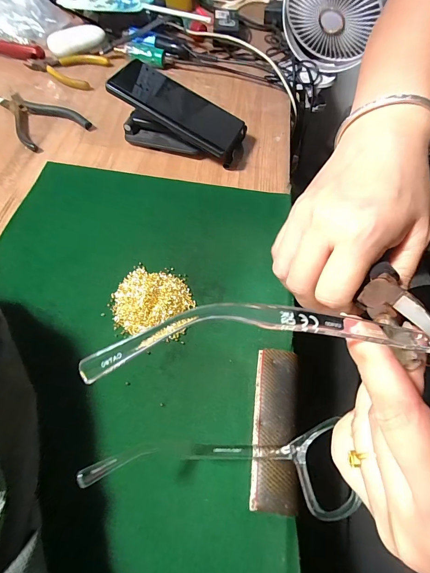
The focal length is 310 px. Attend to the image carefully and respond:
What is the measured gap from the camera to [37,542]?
0.184 metres

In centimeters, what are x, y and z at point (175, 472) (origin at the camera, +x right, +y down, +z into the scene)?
(-3.0, 14.1, 24.2)

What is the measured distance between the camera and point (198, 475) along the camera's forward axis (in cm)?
24.2

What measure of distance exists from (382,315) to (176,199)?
0.928ft

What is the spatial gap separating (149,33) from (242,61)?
6.26 inches

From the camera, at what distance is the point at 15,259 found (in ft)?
1.054

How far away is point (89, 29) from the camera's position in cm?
48.9

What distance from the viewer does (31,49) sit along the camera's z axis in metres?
0.474

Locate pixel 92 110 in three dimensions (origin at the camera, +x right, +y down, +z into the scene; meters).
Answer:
(-0.181, -0.261, 0.442)

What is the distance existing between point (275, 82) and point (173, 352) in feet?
1.485

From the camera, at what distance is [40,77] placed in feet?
1.549

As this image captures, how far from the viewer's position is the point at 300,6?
1.399ft

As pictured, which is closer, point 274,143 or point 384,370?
point 384,370

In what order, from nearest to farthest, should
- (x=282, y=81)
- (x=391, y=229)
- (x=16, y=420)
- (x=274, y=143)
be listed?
(x=391, y=229) → (x=16, y=420) → (x=274, y=143) → (x=282, y=81)

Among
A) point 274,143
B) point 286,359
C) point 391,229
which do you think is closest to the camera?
point 391,229

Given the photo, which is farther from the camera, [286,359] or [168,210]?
[168,210]

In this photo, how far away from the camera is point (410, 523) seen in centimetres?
10.6

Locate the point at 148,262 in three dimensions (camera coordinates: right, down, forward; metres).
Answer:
(-0.070, -0.026, 0.322)

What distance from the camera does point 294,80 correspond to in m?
0.480

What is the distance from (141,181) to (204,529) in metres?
0.348

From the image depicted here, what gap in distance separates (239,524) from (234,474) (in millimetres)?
30

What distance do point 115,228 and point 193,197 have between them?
99mm
